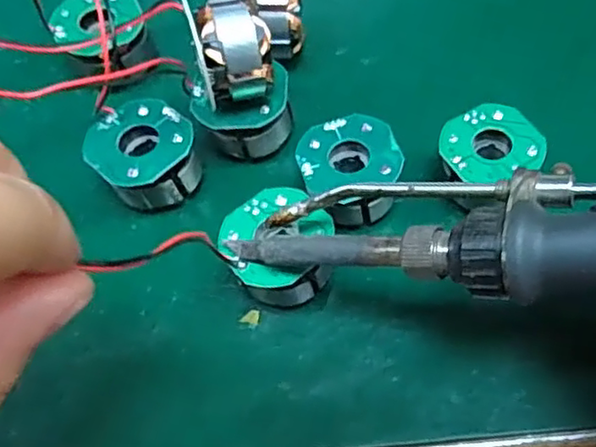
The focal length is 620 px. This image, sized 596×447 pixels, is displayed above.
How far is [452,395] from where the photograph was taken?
16.7 cm

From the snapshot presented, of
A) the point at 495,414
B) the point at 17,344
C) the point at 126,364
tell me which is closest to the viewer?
the point at 17,344

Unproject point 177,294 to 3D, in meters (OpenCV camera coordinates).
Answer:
(-0.035, 0.022, 0.200)

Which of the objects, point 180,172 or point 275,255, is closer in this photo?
point 275,255

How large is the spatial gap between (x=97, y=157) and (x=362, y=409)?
0.111 metres

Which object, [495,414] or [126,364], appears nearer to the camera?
[495,414]

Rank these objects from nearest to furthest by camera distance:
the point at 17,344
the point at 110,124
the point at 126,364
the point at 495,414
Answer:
the point at 17,344 < the point at 495,414 < the point at 126,364 < the point at 110,124

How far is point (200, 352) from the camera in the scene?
18.8cm

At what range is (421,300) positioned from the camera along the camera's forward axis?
0.184 metres

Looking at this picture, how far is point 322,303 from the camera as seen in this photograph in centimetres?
19.1

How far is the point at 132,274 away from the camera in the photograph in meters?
0.204

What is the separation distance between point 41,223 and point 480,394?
0.395 feet

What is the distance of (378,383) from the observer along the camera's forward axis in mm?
173

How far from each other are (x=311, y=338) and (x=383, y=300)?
0.024m

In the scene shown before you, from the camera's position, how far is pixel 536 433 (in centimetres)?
15.9

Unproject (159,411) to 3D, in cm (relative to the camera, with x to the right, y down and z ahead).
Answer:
(-3.7, 5.3, 17.9)

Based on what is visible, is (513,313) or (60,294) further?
(513,313)

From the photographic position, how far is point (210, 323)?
0.193 meters

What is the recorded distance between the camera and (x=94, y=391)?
0.186 m

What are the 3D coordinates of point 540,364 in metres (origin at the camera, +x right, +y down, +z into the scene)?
(0.070, 0.040, 0.167)

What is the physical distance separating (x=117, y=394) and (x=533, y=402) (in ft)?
0.384

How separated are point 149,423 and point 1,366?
80 mm
